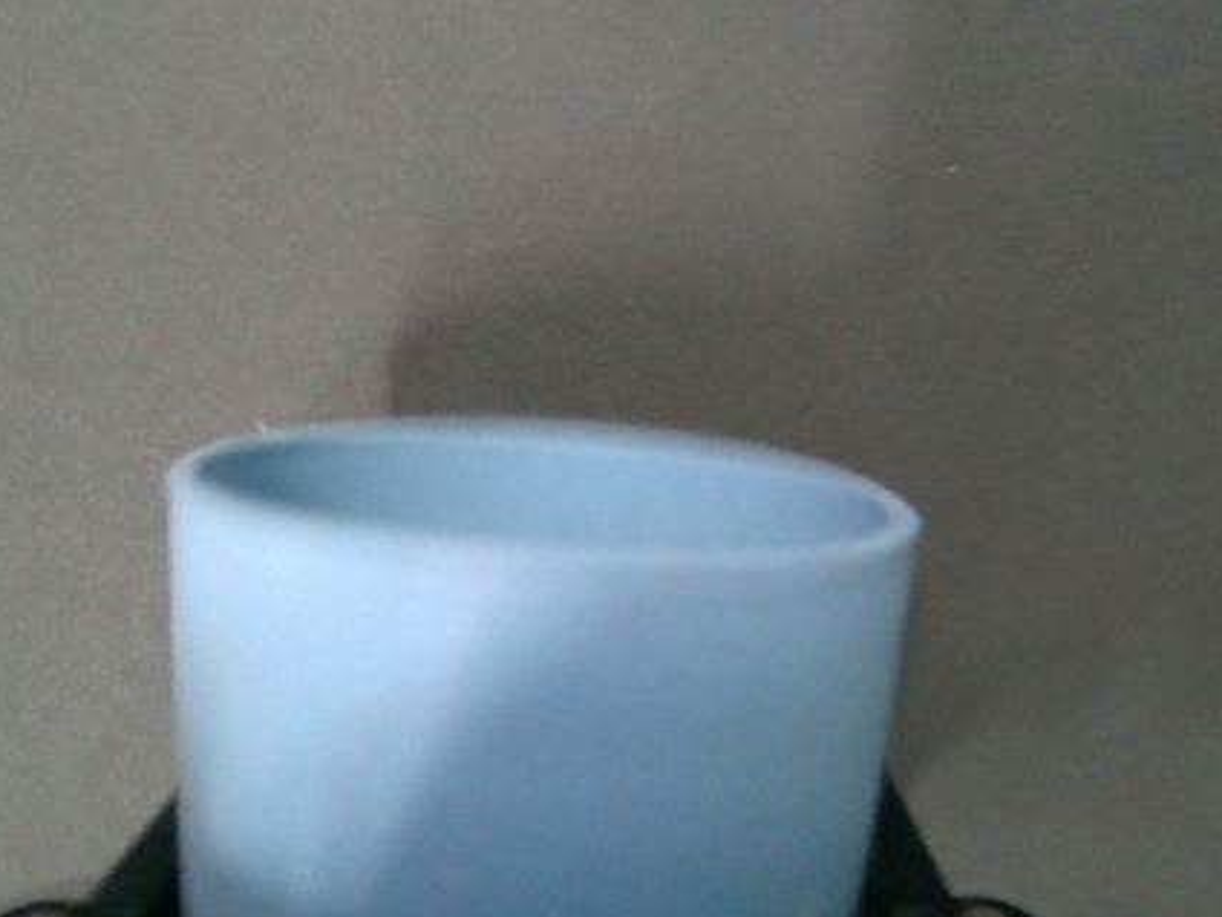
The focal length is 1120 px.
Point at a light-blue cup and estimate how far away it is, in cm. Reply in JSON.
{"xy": [537, 684], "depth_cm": 8.5}
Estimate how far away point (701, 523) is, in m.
0.152
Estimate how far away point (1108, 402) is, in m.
0.164
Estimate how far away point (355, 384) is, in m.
0.164
